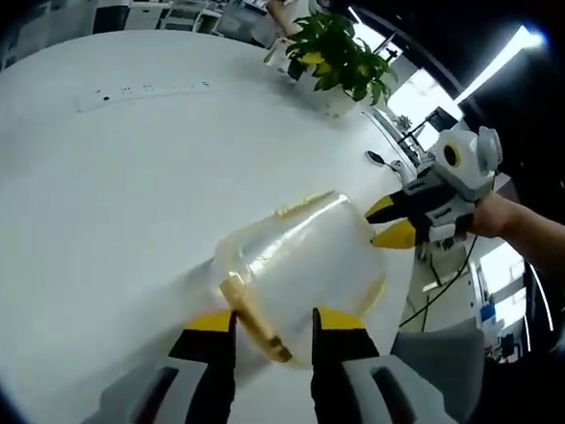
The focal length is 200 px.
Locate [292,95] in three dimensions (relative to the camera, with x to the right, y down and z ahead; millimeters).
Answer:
(32, -360, 561)

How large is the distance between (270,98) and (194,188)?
0.366m

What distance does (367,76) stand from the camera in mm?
438

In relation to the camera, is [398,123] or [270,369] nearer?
[270,369]

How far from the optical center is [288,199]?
11.23 inches

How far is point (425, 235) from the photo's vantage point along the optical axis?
0.172 m

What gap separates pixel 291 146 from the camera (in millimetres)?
371

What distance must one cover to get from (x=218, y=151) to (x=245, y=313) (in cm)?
21.8

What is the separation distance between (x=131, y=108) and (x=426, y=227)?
0.408m

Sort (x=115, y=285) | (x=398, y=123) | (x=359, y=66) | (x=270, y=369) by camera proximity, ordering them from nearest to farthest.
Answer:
(x=115, y=285), (x=270, y=369), (x=359, y=66), (x=398, y=123)

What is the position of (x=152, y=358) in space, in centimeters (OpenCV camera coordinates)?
(-10.0, 11.4, 10.2)

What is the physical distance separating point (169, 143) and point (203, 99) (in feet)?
0.474

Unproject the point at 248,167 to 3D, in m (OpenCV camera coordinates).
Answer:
(-0.047, -0.062, 0.276)

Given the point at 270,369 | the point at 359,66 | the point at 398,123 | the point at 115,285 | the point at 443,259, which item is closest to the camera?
the point at 115,285

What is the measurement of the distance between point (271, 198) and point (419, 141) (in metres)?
3.770

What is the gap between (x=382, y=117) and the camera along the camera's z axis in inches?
126.58

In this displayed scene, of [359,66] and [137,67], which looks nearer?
[137,67]

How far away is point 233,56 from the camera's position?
1.794 ft

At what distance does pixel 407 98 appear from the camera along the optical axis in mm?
4146

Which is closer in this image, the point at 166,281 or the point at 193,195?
the point at 166,281

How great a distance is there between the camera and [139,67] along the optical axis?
0.862 feet

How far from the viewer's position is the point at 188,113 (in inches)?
10.56

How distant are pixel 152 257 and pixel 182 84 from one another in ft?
1.097
